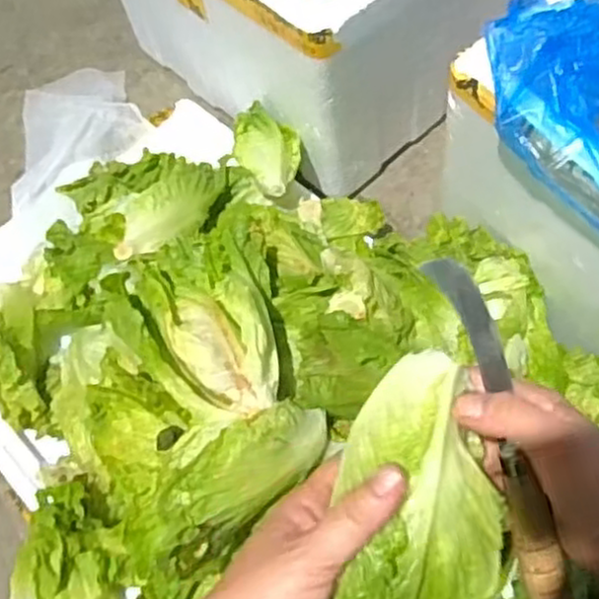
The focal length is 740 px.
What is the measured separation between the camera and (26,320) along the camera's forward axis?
2.751 feet

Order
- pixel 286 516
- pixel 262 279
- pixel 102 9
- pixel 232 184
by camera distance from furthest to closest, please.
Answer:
1. pixel 102 9
2. pixel 232 184
3. pixel 262 279
4. pixel 286 516

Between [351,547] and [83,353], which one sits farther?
[83,353]

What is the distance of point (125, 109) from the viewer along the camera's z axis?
1006mm

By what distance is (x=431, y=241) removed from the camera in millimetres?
788

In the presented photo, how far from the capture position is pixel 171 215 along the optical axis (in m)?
0.794

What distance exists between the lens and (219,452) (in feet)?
1.888

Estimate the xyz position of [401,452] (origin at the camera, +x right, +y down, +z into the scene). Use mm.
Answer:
(48, 71, 353)

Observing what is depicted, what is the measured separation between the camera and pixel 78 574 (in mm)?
722

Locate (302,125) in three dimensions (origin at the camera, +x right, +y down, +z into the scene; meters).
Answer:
(0.004, -0.204, 0.853)

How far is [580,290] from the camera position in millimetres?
685

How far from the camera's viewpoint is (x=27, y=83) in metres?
1.128

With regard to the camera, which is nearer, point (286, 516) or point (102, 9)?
point (286, 516)

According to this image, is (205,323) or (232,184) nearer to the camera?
(205,323)

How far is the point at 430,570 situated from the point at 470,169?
18.36 inches

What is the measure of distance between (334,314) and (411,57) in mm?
364

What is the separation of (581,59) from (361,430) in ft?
1.375

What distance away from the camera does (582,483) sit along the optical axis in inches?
13.82

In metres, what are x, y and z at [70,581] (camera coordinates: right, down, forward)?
(-0.203, 0.251, 0.717)

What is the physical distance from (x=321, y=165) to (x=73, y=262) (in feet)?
1.021

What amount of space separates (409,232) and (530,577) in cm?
58.8

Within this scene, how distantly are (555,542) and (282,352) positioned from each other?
1.006 ft

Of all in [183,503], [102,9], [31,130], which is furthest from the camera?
[102,9]
